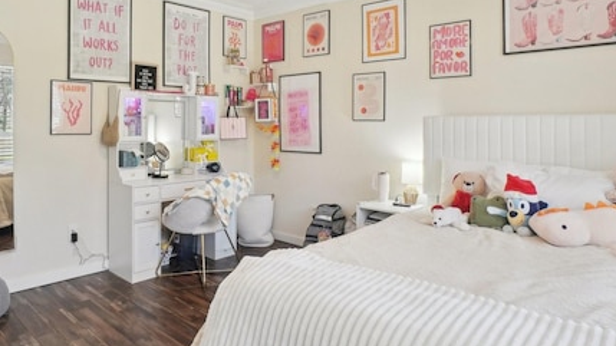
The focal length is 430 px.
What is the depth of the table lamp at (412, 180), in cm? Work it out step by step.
Edges: (411, 161), (411, 205)
Real size ≈ 37.1 cm
Size in pixels = 205 - 161 = 44 px
Depth = focal length × real size / size in pixels = 430 × 37.1 / 44 = 362.6 cm
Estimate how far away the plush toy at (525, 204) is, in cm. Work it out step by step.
Edges: (525, 177), (525, 235)
Real size ≈ 32.8 cm
Size in pixels = 235 - 177 = 58 px
Depth = focal length × real size / size in pixels = 430 × 32.8 / 58 = 243.2 cm
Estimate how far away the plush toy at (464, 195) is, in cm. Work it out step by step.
Edges: (480, 173), (461, 213)
Real size ≈ 29.3 cm
Size in pixels = √((480 - 461)² + (213 - 173)²) = 44 px
Depth = focal length × real size / size in pixels = 430 × 29.3 / 44 = 286.3 cm
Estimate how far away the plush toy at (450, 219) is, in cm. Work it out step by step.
Edges: (431, 215), (468, 219)
Real size ≈ 22.2 cm
Size in pixels = √((468 - 431)² + (219 - 215)²) = 37 px
Depth = focal length × real size / size in pixels = 430 × 22.2 / 37 = 258.0 cm
